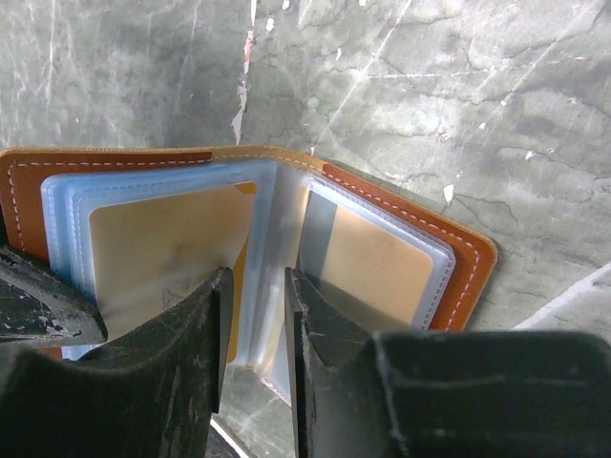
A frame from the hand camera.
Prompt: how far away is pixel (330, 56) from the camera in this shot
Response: It's 0.127 meters away.

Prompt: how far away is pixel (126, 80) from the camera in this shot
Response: It's 0.204 meters away.

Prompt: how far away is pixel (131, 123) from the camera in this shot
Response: It's 0.211 meters away.

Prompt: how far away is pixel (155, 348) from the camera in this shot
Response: It's 0.076 meters away.

